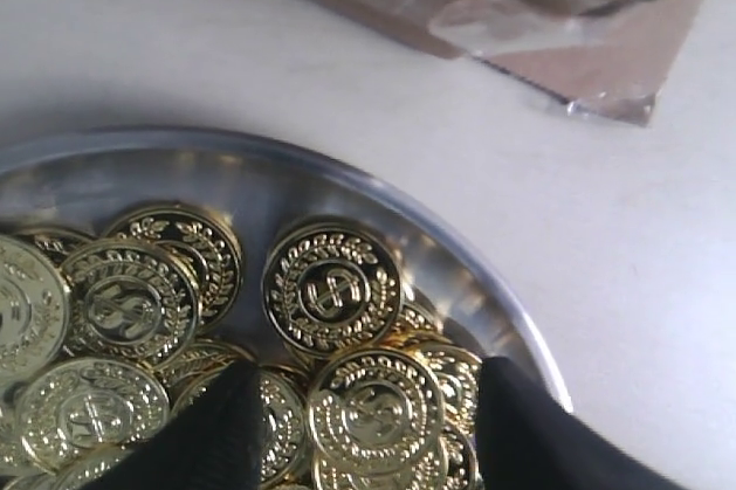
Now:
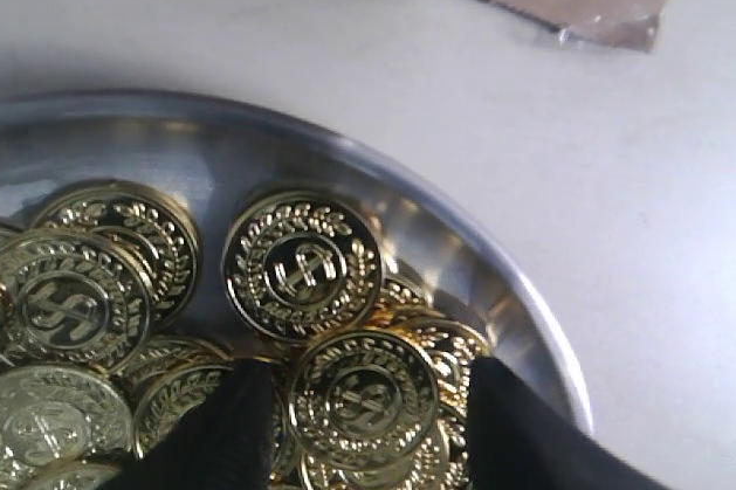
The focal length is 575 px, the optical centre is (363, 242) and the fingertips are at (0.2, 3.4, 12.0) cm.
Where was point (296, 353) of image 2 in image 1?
[319, 365]
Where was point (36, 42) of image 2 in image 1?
[126, 82]
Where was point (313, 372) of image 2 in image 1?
[332, 383]
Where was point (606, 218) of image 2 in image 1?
[600, 266]
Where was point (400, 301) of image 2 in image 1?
[414, 326]
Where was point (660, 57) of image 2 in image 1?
[655, 131]
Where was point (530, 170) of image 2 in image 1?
[535, 219]
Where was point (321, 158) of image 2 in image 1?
[353, 195]
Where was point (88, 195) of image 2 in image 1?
[155, 213]
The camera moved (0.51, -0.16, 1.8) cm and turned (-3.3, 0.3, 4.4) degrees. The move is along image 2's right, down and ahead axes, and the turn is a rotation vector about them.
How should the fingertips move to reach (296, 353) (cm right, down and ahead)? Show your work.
In image 1: (319, 365)
Lens distortion: small
With the camera's turn undone = (319, 365) rotated by (3.3, -0.3, -4.4) degrees = (325, 334)
Shift in x = 325 − 296 = 29 px
Pixels from centre = 325 − 363 = -38 px
Depth = (focal length × move right − pixels from centre × move ahead) / shift = (575 × 0.51 − (-38) × 1.8) / 29 = (293.25 − (-68.4)) / 29 = 361.65 / 29 = 12.5 cm
Right of the camera = (x − centre x) × depth / focal length = (296 − 363) × 12.5 / 575 = -1.5 cm
Down from the camera = (y − centre y) × depth / focal length = (353 − 242) × 12.5 / 575 = 2.4 cm
Offset = (right, down, depth) − fingertips = (-1.5, 2.4, 12.5) − (0.2, 3.4, 12.0) = (-1.7, -1.0, 0.5) cm
Between the fingers? maybe
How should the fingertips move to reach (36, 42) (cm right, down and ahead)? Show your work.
In image 1: (126, 82)
Lens distortion: small
With the camera's turn undone = (126, 82) rotated by (3.3, -0.3, -4.4) degrees = (105, 65)
Shift in x = 105 − 36 = 69 px
Pixels from centre = 105 − 363 = -258 px
Depth = (focal length × move right − pixels from centre × move ahead) / shift = (575 × 0.51 − (-258) × 1.8) / 69 = (293.25 − (-464.4)) / 69 = 757.65 / 69 = 11.0 cm
Right of the camera = (x − centre x) × depth / focal length = (36 − 363) × 11.0 / 575 = -6.3 cm
Down from the camera = (y − centre y) × depth / focal length = (42 − 242) × 11.0 / 575 = -3.8 cm
Offset = (right, down, depth) − fingertips = (-6.3, -3.8, 11.0) − (0.2, 3.4, 12.0) = (-6.5, -7.2, -1.0) cm
Between the fingers? no
